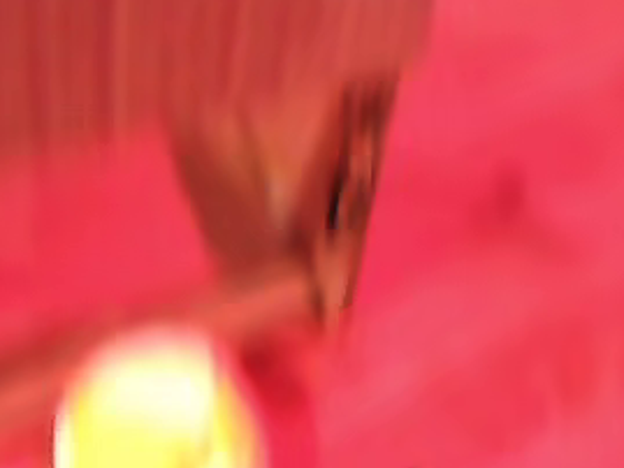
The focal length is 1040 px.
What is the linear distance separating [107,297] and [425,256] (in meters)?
0.128

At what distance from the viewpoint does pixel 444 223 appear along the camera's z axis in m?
0.410

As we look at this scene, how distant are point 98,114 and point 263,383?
12.3 centimetres

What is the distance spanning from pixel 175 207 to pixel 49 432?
0.267 ft

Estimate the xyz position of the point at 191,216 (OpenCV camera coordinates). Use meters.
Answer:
(-0.039, -0.006, 0.343)

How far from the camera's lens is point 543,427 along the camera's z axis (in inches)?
13.31

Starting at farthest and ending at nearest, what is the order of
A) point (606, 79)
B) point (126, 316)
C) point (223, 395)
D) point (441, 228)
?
point (606, 79) → point (441, 228) → point (126, 316) → point (223, 395)

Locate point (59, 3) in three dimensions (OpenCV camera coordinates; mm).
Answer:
(-52, -47, 220)

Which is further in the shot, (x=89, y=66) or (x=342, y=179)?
(x=342, y=179)

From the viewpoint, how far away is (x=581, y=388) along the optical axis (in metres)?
0.354

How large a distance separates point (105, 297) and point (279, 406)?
6.4cm

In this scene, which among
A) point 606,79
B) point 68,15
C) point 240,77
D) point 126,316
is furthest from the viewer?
point 606,79

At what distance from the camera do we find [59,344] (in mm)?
311

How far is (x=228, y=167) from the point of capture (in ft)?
1.166

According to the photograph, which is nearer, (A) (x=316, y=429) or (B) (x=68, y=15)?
(B) (x=68, y=15)

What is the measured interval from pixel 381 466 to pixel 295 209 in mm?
91

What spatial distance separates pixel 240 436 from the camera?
11.13 inches

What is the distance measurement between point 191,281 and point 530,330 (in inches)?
4.87

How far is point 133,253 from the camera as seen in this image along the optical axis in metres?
0.331

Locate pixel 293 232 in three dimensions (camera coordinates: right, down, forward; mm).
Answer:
(-6, 0, 356)

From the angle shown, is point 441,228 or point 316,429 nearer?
point 316,429

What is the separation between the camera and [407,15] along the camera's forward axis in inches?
11.06

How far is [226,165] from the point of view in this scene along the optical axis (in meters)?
0.356
